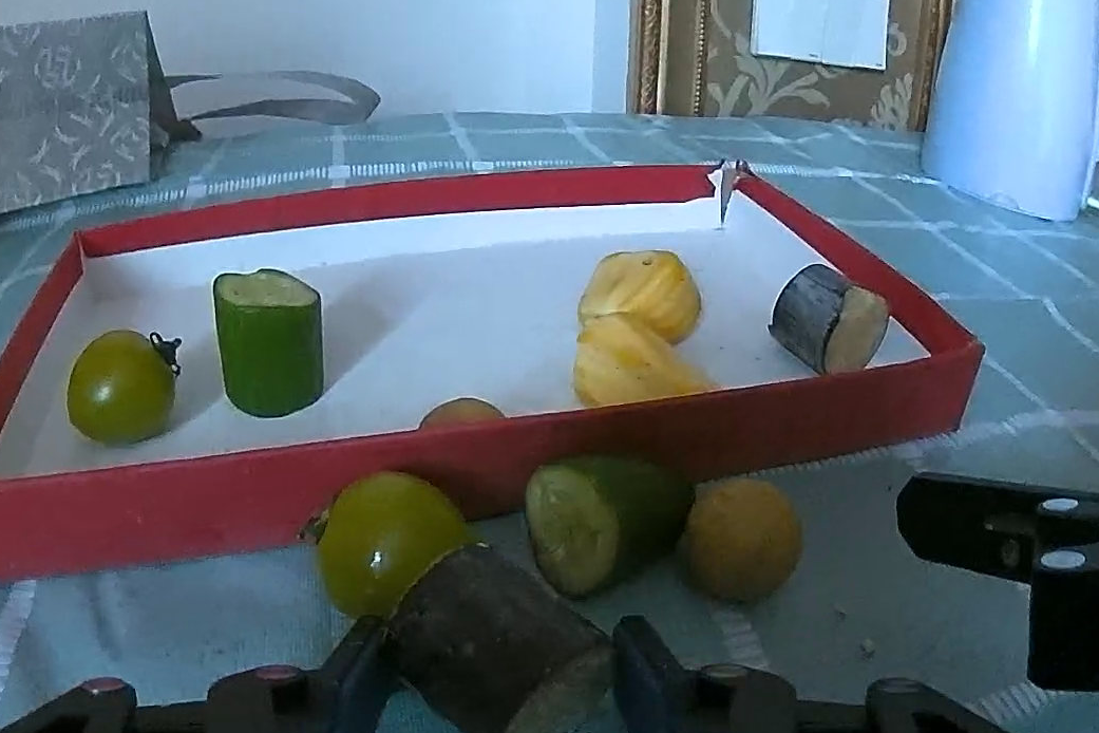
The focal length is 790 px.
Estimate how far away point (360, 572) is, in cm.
16.2
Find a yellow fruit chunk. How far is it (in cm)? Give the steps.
Location: (652, 287)
Edge pixels: (591, 280), (700, 303)
Apparent span = √((700 − 591)² + (303 − 280)²) = 111 px
Actual span ≈ 4.2 cm
Depth = focal length × actual span ÷ apparent span = 790 × 4.2 ÷ 111 = 29.9 cm
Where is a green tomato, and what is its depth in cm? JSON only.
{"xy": [125, 374], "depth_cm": 21.5}
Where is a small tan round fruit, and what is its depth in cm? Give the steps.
Location: (740, 550)
Edge pixels: (728, 601), (758, 480)
Apparent span = √((758 − 728)² + (601 − 480)²) = 125 px
Actual span ≈ 2.9 cm
Depth = focal length × actual span ÷ apparent span = 790 × 2.9 ÷ 125 = 18.3 cm
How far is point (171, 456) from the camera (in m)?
0.225
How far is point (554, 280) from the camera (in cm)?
32.7
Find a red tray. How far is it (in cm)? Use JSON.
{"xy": [60, 517], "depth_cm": 17.2}
